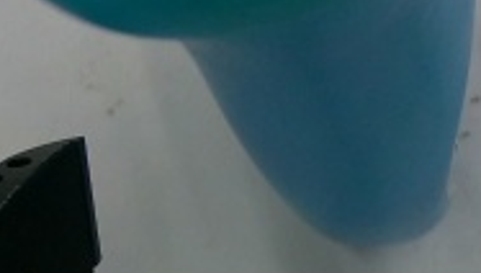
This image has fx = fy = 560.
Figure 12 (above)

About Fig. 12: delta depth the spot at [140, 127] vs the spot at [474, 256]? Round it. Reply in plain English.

The range offset of the spot at [140, 127] beyond the spot at [474, 256] is 5 cm.

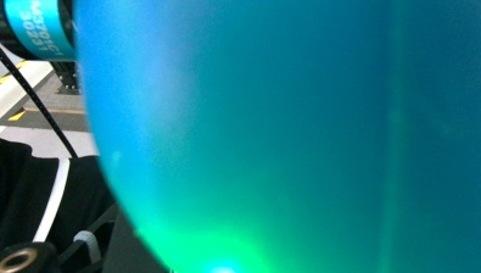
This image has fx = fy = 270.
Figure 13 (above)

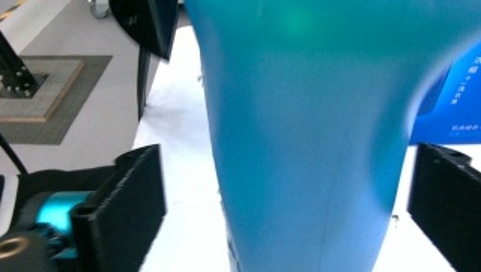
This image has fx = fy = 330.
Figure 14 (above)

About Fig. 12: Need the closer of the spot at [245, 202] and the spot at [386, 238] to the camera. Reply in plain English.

The nearer to the camera, of the spot at [245, 202] and the spot at [386, 238], is the spot at [386, 238].

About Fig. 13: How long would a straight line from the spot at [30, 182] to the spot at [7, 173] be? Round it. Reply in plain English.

Measured point to point, the spot at [30, 182] and the spot at [7, 173] are 3 cm apart.

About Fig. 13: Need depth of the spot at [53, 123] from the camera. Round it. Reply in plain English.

Seen from the camera, the spot at [53, 123] lies at a depth of 41 cm.

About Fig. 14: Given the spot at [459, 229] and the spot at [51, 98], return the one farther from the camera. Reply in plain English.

Depth comparison of the spot at [459, 229] and the spot at [51, 98]: the farther is the spot at [51, 98].

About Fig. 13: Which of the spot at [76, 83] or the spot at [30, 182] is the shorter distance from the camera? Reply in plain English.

Out of the spot at [76, 83] and the spot at [30, 182], closest to the camera is the spot at [30, 182].

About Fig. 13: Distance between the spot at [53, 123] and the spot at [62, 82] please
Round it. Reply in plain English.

The spot at [62, 82] lies at a distance from the spot at [53, 123] of about 170 cm.

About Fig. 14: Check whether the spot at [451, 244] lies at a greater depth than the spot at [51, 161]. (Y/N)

N

